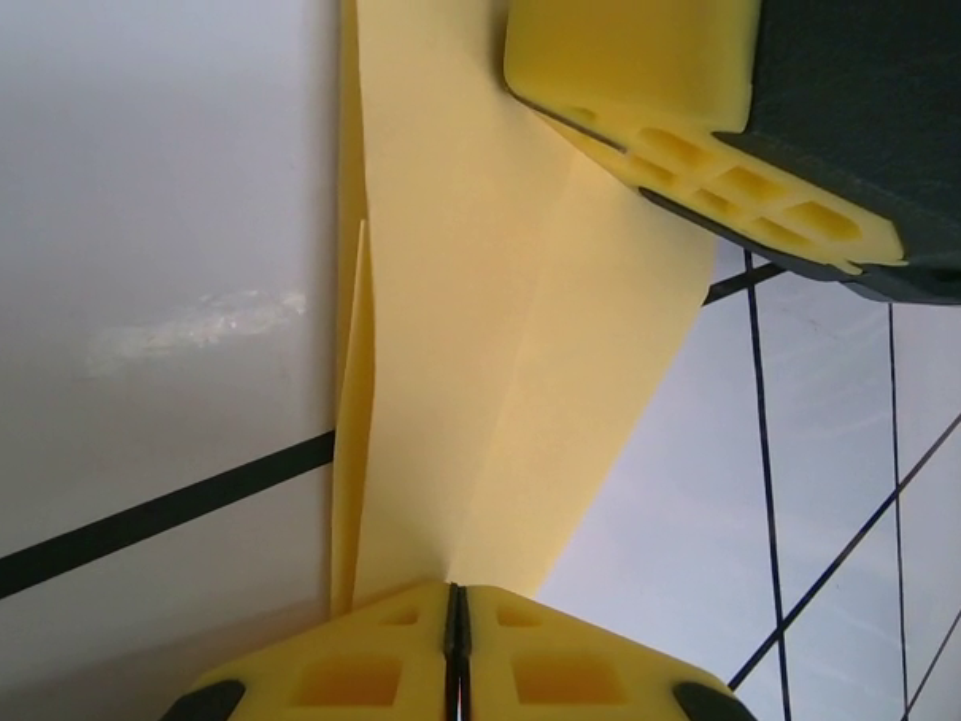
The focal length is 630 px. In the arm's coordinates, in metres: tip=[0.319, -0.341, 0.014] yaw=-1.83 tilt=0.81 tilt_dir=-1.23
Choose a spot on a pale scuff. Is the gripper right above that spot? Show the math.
Pale scuff: at (199, 326)
Spot straight below the gripper: (437, 603)
Error right in the image ~ -0.036 m
Error up in the image ~ 0.042 m
Image right, in the arm's axes = (cos(yaw), sin(yaw)) = (cos(-1.83), sin(-1.83)) = (-0.256, -0.967)
Image up, in the arm's axes = (-sin(yaw), cos(yaw)) = (0.967, -0.256)
Move = error right * image right + error up * image up = -0.036 * (-0.256, -0.967) + 0.042 * (0.967, -0.256) = (0.050, 0.024) m
New position = tip + move = (0.319, -0.341) + (0.050, 0.024) = (0.369, -0.317) m
Length of the move = sqrt(0.050**2 + 0.024**2) = 0.055 m
Lined up (within 0.02 m)? 0.055 >= 0.02, so no
